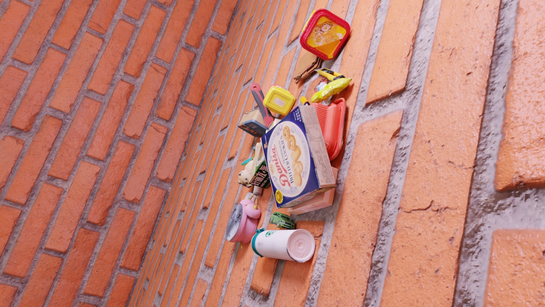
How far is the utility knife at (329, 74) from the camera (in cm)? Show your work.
Edges: (315, 70), (344, 77)
True size across the line of sight ≈ 8.2 cm
Size in pixels = √((344 − 315)² + (77 − 70)²) = 30 px
Focal length ≈ 390 px
Distance from the camera = focal length × true size ÷ size in pixels = 390 × 8.2 ÷ 30 = 106.6 cm
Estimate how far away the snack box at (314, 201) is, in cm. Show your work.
Edges: (291, 214), (338, 169)
True size across the line of sight ≈ 14.7 cm
Size in pixels = √((338 − 291)² + (214 − 169)²) = 65 px
Distance from the camera = focal length × true size ÷ size in pixels = 390 × 14.7 ÷ 65 = 88.2 cm
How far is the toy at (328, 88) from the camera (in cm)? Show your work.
Edges: (310, 101), (350, 77)
True size across the line of sight ≈ 11.3 cm
Size in pixels = √((350 − 310)² + (101 − 77)²) = 47 px
Distance from the camera = focal length × true size ÷ size in pixels = 390 × 11.3 ÷ 47 = 93.8 cm
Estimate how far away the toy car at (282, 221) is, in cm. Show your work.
Edges: (270, 217), (295, 225)
True size across the line of sight ≈ 6.5 cm
Size in pixels = √((295 − 270)² + (225 − 217)²) = 26 px
Distance from the camera = focal length × true size ÷ size in pixels = 390 × 6.5 ÷ 26 = 97.5 cm
